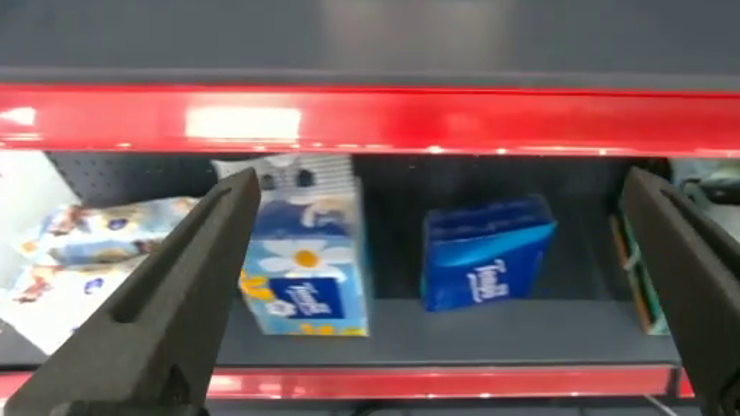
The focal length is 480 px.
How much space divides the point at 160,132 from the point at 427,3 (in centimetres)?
20.0

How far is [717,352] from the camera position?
0.084 meters

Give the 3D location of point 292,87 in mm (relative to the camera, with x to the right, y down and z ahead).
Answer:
(-44, -70, 281)

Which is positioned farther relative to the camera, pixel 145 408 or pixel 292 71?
pixel 292 71

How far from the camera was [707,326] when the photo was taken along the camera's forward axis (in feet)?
0.287

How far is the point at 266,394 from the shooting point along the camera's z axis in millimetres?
617

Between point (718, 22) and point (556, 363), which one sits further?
point (556, 363)

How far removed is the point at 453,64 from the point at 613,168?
0.522 m

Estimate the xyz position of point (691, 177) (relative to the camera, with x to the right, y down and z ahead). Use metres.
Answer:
(0.363, -0.034, 0.517)

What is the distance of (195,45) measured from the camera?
0.312m

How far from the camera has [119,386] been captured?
0.070 meters

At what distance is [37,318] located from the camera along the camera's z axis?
58.4 cm

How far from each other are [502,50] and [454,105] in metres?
0.055

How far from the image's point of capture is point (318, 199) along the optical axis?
0.501 m

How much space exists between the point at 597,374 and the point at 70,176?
2.719 ft

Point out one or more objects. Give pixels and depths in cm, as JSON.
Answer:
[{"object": "red strip", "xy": [404, 115], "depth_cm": 28.0}]

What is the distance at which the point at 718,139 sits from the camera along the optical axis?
0.275 metres

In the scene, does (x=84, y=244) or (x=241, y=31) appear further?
(x=84, y=244)
